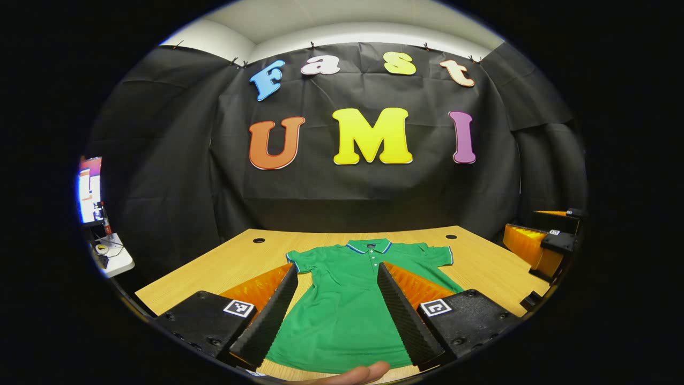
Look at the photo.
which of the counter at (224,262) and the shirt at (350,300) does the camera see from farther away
The counter

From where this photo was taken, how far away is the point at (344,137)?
69.5 centimetres

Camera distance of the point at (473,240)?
52.1 centimetres

